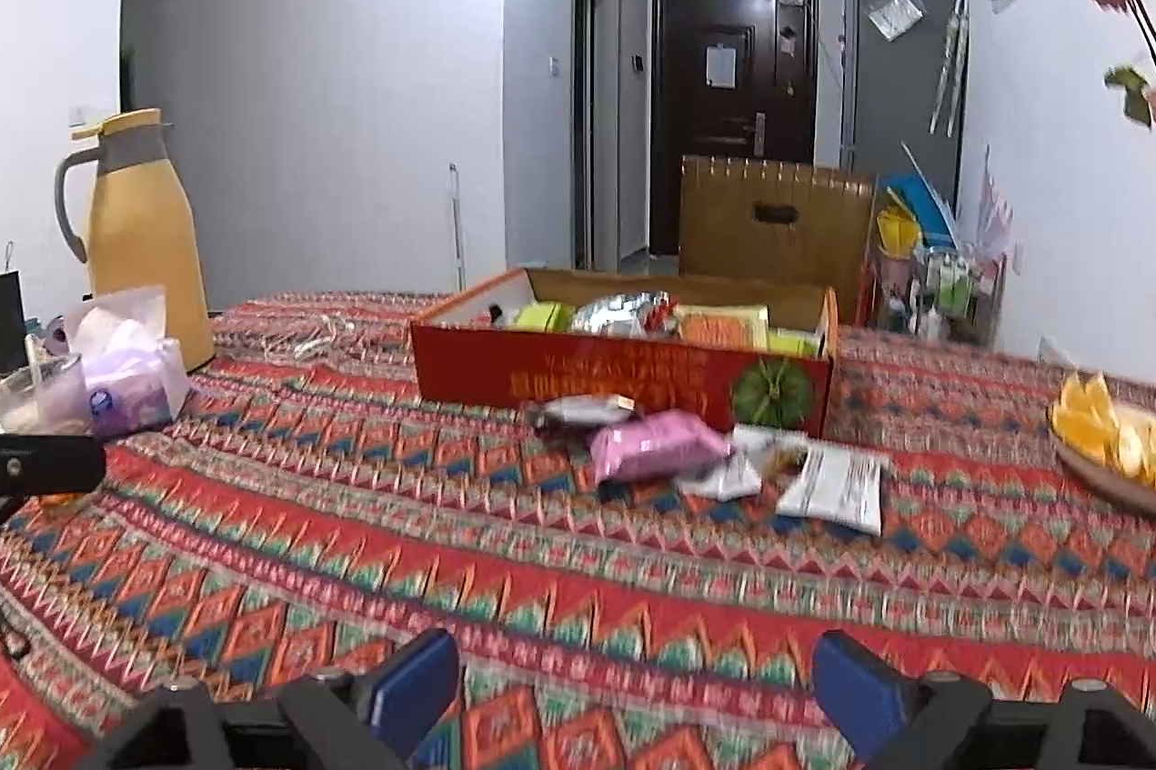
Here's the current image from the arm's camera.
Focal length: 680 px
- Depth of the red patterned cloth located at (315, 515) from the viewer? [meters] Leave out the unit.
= 0.380
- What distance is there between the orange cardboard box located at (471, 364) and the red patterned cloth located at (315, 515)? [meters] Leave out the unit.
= 0.180
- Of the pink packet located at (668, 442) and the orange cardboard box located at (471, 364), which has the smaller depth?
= pink packet
